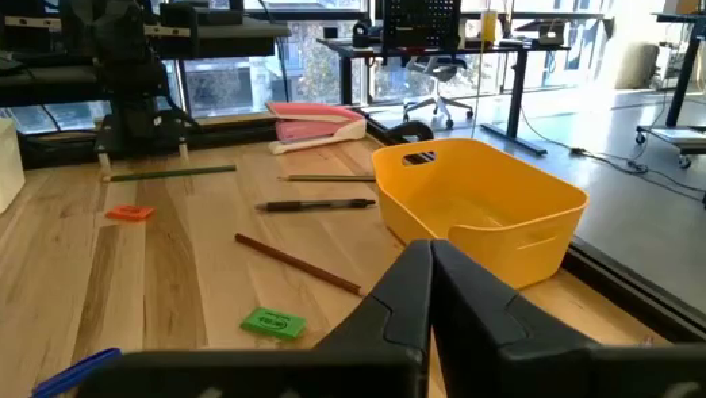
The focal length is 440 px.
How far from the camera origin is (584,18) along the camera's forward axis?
4299 mm

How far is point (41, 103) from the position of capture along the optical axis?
3.070 ft

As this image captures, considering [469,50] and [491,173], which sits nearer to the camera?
[491,173]

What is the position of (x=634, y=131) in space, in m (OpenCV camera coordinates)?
(2.486, -0.588, 3.615)

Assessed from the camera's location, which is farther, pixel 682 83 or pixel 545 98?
pixel 545 98

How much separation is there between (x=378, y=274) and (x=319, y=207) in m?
0.15

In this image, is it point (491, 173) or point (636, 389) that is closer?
point (636, 389)

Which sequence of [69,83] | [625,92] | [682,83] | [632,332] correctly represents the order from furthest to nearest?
1. [625,92]
2. [682,83]
3. [69,83]
4. [632,332]

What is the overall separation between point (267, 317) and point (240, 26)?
0.99 m

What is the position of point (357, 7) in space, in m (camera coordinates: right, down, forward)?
(0.043, -1.558, 3.506)

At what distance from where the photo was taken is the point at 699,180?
267.5cm

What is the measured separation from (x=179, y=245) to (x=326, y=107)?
14.29 inches

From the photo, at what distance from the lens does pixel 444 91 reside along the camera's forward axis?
392.2 centimetres

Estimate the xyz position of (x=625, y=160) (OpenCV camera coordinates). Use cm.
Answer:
(197.6, -27.7, 298.9)

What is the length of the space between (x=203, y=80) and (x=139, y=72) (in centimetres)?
288.6

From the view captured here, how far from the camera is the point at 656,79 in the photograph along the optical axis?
183.77 inches

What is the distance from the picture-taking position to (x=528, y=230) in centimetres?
32.9

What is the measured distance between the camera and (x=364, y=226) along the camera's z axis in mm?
498

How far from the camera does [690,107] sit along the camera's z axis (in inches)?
150.12

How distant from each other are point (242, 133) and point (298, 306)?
453 millimetres

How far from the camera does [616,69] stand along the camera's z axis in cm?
451.6

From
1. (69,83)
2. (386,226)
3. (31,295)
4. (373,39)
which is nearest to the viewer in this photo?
(31,295)

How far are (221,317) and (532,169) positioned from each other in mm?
329
